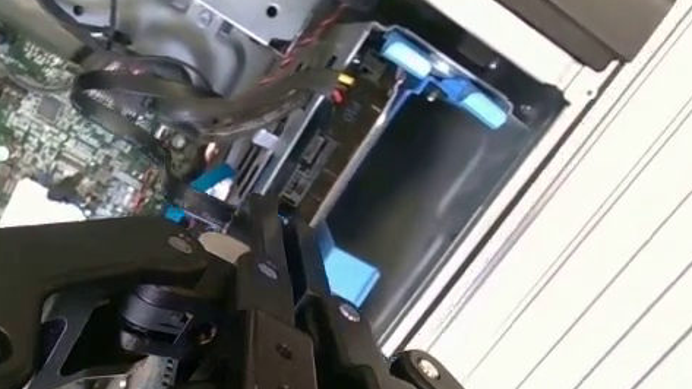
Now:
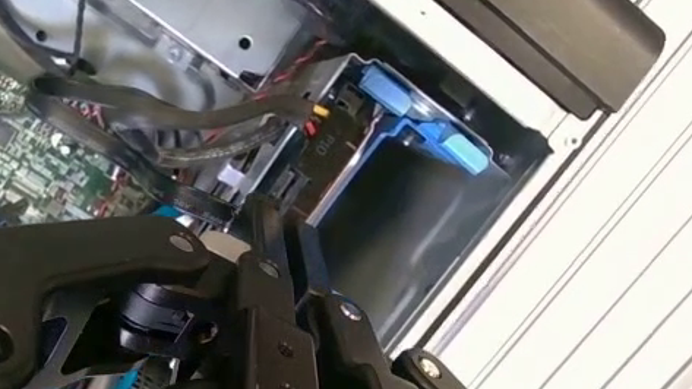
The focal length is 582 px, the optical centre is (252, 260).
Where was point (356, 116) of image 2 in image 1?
[379, 81]
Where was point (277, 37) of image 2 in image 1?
[302, 2]
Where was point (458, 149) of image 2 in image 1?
[477, 107]
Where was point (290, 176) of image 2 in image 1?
[320, 140]
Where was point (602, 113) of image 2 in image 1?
[617, 63]
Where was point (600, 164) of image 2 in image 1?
[635, 98]
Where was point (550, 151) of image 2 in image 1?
[567, 103]
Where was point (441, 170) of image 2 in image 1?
[464, 121]
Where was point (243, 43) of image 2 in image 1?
[270, 11]
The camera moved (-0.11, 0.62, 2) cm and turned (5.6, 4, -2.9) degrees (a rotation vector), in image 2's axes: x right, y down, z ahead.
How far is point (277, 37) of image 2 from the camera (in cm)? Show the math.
Same point in image 1: (302, 2)
Lens distortion: small
Corrected for the turn = (302, 2) rotated by (-5.6, -4, 2.9) degrees = (271, 70)
Disparity in y = 70 - 37 = 33 px
Pixels from centre = 70 - 260 = -190 px
Depth = (focal length · move down - pixels from centre · move ahead) / disparity = (582 · 0.62 - (-190) · 2) / 33 = (360.84 - (-380)) / 33 = 740.84 / 33 = 22.4 cm
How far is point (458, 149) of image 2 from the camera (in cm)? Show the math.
Same point in image 1: (477, 107)
Lens distortion: small
Corrected for the turn = (477, 107) rotated by (-5.6, -4, 2.9) degrees = (433, 179)
Disparity in y = 179 - 149 = 30 px
Pixels from centre = 179 - 260 = -81 px
Depth = (focal length · move down - pixels from centre · move ahead) / disparity = (582 · 0.62 - (-81) · 2) / 30 = (360.84 - (-162)) / 30 = 522.84 / 30 = 17.4 cm
